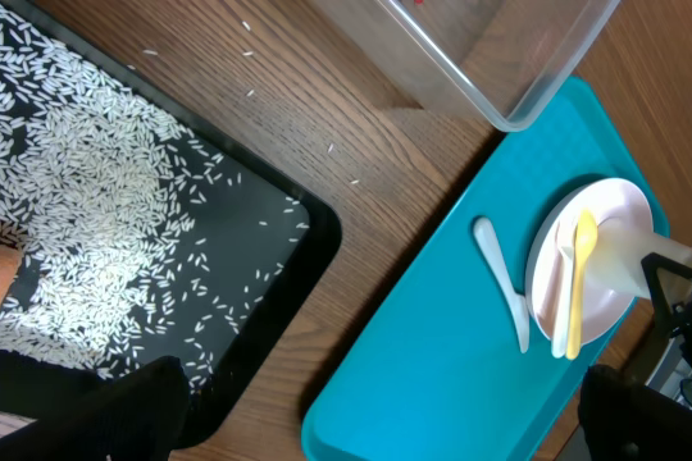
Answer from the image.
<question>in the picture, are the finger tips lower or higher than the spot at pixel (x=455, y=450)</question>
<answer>Higher.</answer>
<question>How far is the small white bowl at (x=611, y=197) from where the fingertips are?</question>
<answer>41.7 cm.</answer>
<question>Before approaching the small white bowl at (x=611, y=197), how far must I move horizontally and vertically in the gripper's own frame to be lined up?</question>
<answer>Right: 23.6 cm; down: 8.6 cm.</answer>
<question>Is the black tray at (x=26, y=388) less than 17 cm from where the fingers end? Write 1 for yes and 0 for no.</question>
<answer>0</answer>
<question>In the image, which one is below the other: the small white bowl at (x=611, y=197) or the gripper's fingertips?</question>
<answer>The gripper's fingertips.</answer>
